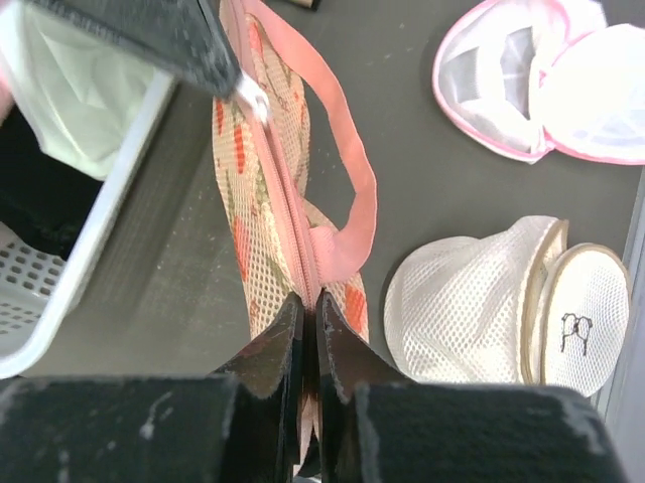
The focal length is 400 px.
camera-to-pixel column 594, row 355 distance (millimetres) ... 393
range pixel column 27, row 281 to pixel column 594, row 355 (millimetres) ... 552
pixel column 393, row 92 ↔ pixel column 629, row 45 distance (millimetres) ... 246
distance pixel column 141, row 320 to pixel column 575, row 196 (millimetres) ... 475
greater camera distance (pixel column 27, row 281, pixel column 286, row 365) ... pixel column 27, row 281
camera-to-pixel column 629, row 45 distance (millimetres) ... 406
distance from camera to pixel column 575, row 196 (millimetres) ... 436
pixel column 141, row 320 distance from viewpoint (millimetres) ... 372
